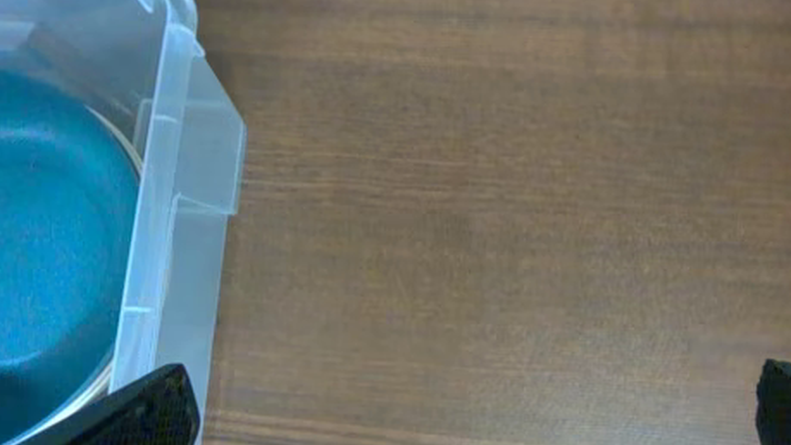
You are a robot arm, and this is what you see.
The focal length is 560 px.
[request] lateral offset of the blue bowl @ column 4, row 247 from the end effector's fingertips. (Unit: centimeters)
[reply] 27.5cm to the left
[request] Distance the end effector must still advance to draw level with the blue bowl @ column 4, row 247? (Unit: centimeters)
[reply] 21.3cm
